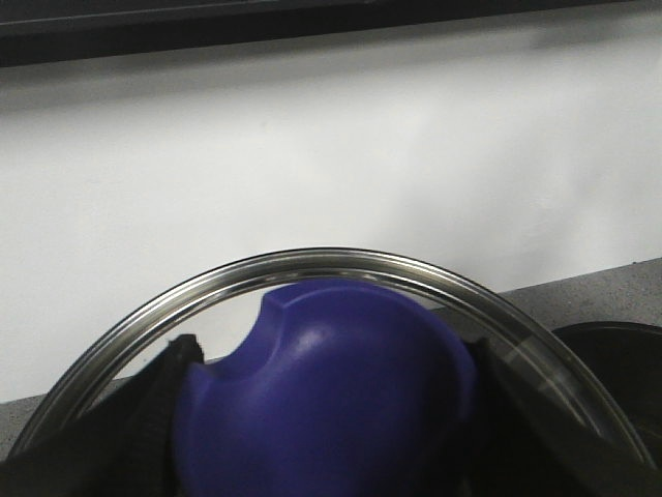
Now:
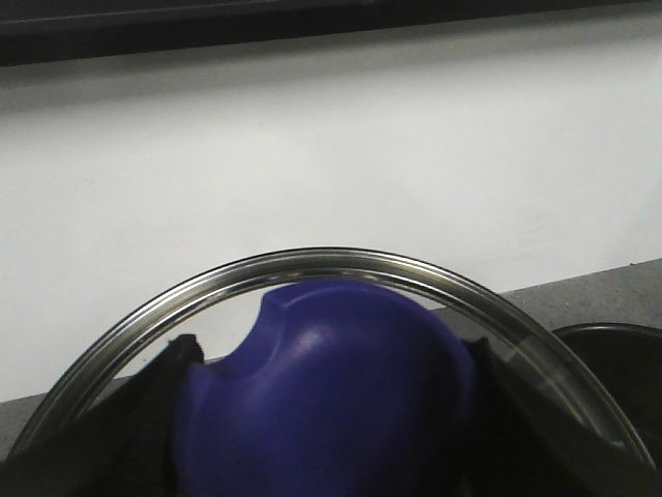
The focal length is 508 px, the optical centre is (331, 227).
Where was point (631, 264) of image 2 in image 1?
[634, 263]
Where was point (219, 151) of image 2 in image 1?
[219, 151]
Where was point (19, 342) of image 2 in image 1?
[21, 342]
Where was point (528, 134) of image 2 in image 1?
[528, 132]
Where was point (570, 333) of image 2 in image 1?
[572, 332]
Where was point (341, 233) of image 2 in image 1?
[342, 233]
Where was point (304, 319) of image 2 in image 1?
moved
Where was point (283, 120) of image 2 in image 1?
[283, 120]
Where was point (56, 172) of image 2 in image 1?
[56, 173]
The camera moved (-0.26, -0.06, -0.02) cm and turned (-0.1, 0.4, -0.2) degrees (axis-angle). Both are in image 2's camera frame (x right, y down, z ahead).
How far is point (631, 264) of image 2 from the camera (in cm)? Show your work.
Match in image 1: (634, 263)
Lens distortion: small
With the camera's turn undone = (634, 263) rotated by (0.1, -0.4, 0.2) degrees = (629, 263)
Shift in x = 629 - 631 = -2 px, too small to triangulate
Depth by eye ~ 58.4 cm
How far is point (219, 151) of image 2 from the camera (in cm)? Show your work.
Match in image 1: (219, 151)
Lens distortion: small
With the camera's turn undone = (219, 151) rotated by (0.1, -0.4, 0.2) degrees = (216, 150)
Shift in x = 216 - 219 = -3 px, too small to triangulate
Depth by eye ~ 38.2 cm
